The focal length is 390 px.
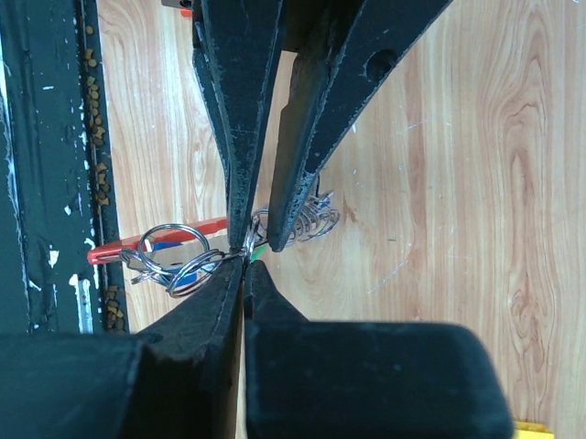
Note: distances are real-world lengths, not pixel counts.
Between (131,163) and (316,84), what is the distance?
0.862ft

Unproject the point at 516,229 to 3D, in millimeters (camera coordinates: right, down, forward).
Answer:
(202, 9, 373)

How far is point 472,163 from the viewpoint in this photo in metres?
0.362

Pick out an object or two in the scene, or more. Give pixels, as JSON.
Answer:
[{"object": "grey coiled strip", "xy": [309, 219]}, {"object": "green tag", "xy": [259, 250]}]

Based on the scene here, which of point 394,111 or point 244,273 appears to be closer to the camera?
point 244,273

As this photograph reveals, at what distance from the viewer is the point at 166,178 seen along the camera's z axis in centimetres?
33.2

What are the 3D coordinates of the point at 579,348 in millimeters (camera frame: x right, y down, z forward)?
(269, 122, 392)

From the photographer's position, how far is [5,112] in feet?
1.013

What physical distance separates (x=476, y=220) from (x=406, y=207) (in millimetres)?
67

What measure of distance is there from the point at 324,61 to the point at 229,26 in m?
0.028

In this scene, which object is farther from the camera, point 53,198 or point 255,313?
point 53,198

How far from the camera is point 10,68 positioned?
30.7cm

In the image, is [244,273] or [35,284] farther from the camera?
[35,284]

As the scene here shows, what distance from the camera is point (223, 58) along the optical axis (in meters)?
0.096

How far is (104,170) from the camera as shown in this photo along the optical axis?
1.126 ft

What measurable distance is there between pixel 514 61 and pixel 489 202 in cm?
12.4

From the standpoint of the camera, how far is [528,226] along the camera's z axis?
37.4cm

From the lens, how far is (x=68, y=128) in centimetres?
31.9
